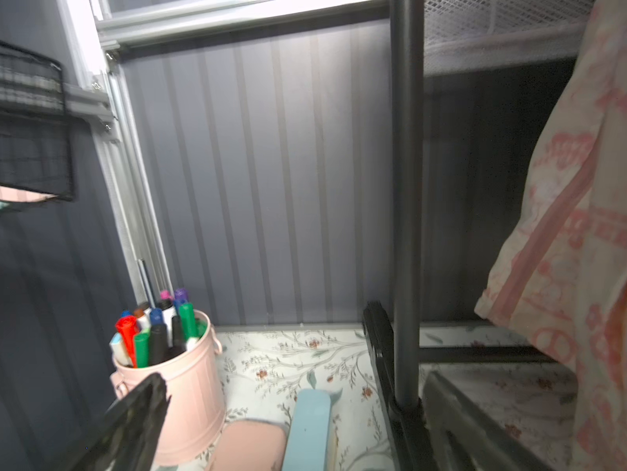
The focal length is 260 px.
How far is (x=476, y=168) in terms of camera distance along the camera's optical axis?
1.368 ft

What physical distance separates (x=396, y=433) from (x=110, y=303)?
1.367 ft

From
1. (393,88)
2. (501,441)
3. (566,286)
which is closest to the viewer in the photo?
(501,441)

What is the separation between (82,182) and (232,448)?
0.37 meters

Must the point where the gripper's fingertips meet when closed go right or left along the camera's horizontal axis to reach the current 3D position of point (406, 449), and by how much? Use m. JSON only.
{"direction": "right", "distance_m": 0.088}

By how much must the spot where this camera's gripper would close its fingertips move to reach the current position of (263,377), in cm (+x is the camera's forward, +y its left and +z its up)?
(26.4, 6.1, -13.2)

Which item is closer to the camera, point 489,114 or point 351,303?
point 489,114

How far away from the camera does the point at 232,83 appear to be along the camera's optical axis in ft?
1.26

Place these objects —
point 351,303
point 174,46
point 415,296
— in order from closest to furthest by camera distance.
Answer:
point 415,296 → point 174,46 → point 351,303

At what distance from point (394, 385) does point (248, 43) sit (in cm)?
45.0

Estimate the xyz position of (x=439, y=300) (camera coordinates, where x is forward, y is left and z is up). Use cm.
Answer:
(48.1, -21.8, -10.7)

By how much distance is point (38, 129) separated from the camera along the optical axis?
0.949 ft

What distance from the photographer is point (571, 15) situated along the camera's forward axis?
0.856 ft

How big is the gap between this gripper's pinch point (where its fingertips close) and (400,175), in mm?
161

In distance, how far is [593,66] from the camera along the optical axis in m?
0.24

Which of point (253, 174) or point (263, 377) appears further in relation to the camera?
point (253, 174)

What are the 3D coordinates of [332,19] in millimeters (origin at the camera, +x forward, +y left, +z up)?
(364, -25, 276)

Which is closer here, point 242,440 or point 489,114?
point 242,440

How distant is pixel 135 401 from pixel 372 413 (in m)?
0.30

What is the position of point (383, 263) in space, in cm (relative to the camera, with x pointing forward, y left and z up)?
(46.4, -11.9, -4.4)

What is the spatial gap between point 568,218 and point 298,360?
0.33 meters

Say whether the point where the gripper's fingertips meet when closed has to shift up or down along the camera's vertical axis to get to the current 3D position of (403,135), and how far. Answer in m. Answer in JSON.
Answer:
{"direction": "up", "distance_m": 0.118}

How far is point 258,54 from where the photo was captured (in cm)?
37.5

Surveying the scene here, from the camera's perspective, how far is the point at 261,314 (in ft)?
1.64

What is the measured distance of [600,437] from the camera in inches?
7.69

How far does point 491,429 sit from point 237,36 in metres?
0.46

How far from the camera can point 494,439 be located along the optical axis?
68 millimetres
